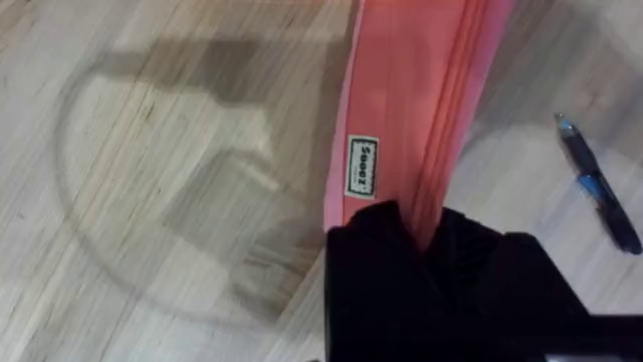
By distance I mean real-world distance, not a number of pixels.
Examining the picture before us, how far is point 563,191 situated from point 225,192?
10.42 inches

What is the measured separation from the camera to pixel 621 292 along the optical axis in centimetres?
32.5

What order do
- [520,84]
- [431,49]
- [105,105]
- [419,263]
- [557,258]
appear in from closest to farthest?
[419,263], [431,49], [105,105], [520,84], [557,258]

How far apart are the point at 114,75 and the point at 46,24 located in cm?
4.4

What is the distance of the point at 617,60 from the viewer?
0.927 feet

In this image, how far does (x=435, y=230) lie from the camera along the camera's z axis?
17.0 cm

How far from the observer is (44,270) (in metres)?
0.235

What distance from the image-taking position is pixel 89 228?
236 millimetres

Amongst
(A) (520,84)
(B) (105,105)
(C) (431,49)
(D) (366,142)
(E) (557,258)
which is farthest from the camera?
(E) (557,258)

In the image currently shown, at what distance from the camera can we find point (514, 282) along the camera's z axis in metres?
0.134

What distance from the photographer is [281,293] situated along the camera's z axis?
267mm

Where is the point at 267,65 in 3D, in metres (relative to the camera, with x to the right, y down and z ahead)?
(-0.033, -0.077, 0.237)

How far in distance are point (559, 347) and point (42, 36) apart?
284 mm

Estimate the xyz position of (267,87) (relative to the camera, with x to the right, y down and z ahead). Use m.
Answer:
(-0.033, -0.063, 0.240)

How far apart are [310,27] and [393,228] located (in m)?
0.148

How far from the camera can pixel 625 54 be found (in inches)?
11.14

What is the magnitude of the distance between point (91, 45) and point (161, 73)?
4.1cm

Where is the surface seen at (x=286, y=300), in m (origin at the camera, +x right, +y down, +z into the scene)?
(-0.023, 0.085, 0.269)

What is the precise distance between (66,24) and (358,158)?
187 mm

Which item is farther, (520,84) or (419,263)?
(520,84)

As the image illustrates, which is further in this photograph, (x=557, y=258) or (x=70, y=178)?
(x=557, y=258)

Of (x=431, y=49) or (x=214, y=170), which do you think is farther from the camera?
(x=214, y=170)

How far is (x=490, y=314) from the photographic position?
0.119m
